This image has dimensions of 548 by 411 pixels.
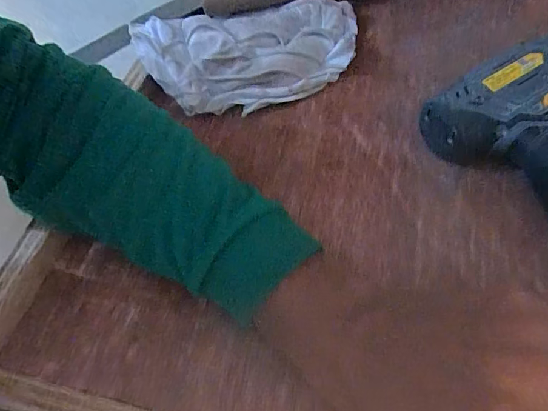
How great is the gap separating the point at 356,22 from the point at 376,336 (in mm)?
297

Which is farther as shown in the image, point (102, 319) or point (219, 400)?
point (102, 319)

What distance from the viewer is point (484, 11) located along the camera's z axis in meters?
0.39

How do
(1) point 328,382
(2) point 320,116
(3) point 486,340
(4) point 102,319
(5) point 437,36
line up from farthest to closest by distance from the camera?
(5) point 437,36 > (2) point 320,116 > (4) point 102,319 > (1) point 328,382 > (3) point 486,340

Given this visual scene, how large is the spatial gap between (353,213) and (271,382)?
0.12m

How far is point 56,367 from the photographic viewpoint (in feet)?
0.91

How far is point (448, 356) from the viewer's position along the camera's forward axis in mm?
184

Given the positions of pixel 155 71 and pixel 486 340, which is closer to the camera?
pixel 486 340

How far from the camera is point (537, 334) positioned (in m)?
0.18

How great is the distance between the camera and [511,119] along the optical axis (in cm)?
27.3

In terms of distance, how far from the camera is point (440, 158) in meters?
0.30

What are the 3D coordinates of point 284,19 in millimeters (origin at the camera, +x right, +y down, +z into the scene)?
(10, -161, 367)

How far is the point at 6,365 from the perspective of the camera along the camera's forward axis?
0.28m

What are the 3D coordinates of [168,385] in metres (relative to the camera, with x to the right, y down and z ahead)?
(-0.059, 0.105, 0.261)

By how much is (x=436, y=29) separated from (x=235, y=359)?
1.126ft

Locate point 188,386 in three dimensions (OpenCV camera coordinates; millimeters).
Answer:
(-48, 105, 259)

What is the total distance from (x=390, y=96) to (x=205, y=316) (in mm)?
230

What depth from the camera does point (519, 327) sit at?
0.18 meters

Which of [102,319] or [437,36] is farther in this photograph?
[437,36]

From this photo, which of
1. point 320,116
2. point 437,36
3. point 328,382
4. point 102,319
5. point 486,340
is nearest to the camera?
point 486,340

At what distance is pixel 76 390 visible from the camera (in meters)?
0.27

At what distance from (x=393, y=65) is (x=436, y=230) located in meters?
0.17

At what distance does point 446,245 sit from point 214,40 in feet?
0.79
